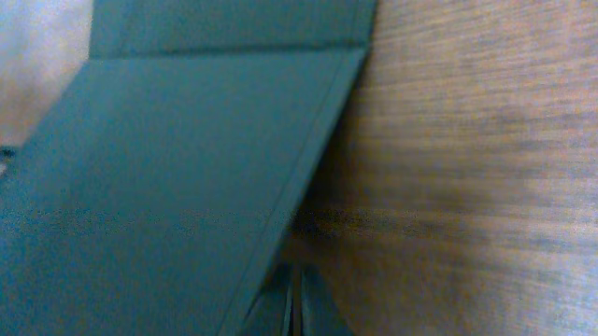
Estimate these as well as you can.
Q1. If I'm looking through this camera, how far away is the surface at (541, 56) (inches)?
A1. ~2.9 inches

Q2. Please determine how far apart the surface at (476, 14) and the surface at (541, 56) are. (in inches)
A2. ~0.8 inches

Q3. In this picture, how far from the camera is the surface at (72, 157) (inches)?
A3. ~5.6 inches

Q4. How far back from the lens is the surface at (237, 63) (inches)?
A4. ~4.6 inches

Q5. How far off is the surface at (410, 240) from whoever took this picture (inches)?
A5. ~3.5 inches

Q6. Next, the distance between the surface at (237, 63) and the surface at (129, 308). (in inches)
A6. ~3.6 inches

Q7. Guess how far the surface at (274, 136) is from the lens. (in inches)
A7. ~3.9 inches

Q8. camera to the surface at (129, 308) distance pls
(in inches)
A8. ~3.6 inches

